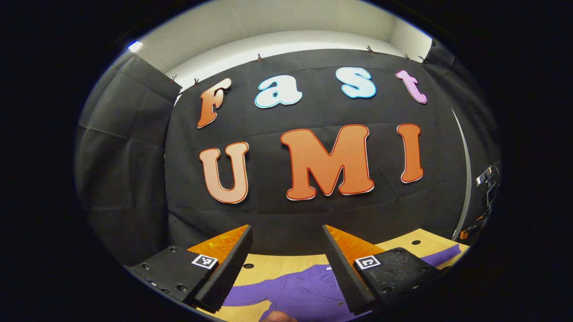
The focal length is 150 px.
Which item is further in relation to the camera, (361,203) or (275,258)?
(275,258)

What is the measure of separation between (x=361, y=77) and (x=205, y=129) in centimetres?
96.7

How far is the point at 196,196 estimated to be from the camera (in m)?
0.722

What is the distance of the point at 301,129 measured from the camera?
597 millimetres

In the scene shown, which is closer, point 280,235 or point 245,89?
point 280,235

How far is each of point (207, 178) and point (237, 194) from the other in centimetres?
22.0

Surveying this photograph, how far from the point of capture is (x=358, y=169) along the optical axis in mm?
551

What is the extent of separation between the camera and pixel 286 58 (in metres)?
0.689

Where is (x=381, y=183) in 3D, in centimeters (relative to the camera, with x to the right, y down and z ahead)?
(43.2, 9.7, 54.2)

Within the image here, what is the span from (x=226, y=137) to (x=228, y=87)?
0.409 metres

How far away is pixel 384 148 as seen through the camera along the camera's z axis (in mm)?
535

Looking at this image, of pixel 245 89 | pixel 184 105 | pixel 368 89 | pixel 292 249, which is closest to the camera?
pixel 368 89

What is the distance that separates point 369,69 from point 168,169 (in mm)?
1464

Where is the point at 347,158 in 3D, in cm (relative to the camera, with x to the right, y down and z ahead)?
(25.6, -2.5, 55.6)

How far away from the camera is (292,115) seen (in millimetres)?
624

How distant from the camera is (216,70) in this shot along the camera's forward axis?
2.720 ft

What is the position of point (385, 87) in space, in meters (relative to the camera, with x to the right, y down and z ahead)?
(0.540, -0.471, 0.526)

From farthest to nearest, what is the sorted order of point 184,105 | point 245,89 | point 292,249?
point 184,105
point 245,89
point 292,249

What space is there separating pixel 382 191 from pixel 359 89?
574 mm

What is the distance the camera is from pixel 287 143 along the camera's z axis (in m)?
0.604

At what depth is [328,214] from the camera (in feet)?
1.927

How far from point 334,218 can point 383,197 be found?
0.867ft
